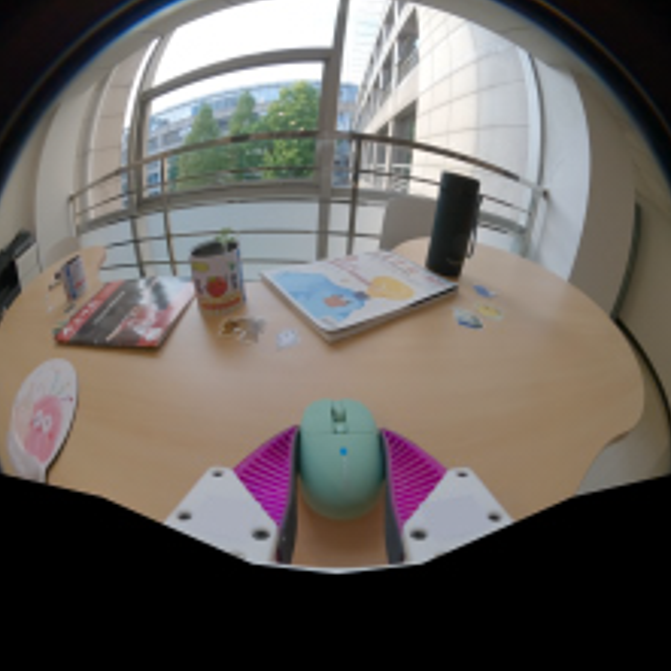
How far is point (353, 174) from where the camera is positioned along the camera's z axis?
53.17 inches

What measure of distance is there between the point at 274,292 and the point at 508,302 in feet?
1.433

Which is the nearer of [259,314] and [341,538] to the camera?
[341,538]

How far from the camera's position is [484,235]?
165.5 cm

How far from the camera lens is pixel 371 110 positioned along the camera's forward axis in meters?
1.226

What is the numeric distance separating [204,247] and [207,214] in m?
1.542

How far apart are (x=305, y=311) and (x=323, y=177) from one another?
55.75 inches

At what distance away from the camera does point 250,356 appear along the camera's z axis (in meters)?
0.278

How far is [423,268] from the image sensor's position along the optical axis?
19.64 inches

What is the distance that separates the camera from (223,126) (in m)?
1.167

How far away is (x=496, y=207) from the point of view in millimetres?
1544

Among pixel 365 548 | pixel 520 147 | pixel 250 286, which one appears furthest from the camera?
pixel 520 147

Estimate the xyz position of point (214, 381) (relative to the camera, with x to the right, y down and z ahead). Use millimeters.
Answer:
(-121, 46, 244)

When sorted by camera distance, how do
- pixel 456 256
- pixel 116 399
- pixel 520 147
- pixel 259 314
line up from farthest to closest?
pixel 520 147 > pixel 456 256 > pixel 259 314 > pixel 116 399

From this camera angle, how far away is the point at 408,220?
3.681ft

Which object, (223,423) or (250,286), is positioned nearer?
(223,423)

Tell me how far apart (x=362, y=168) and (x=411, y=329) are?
4.599 feet

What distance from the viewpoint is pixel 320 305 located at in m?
0.350

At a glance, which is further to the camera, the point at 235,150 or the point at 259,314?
the point at 235,150

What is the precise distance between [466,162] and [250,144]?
4.416 ft

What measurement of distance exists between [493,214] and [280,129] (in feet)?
5.188

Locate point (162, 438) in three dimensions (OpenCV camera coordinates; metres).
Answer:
(-0.151, 0.090, 0.182)

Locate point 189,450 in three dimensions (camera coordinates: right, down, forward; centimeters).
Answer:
(-12.0, 9.5, 17.9)
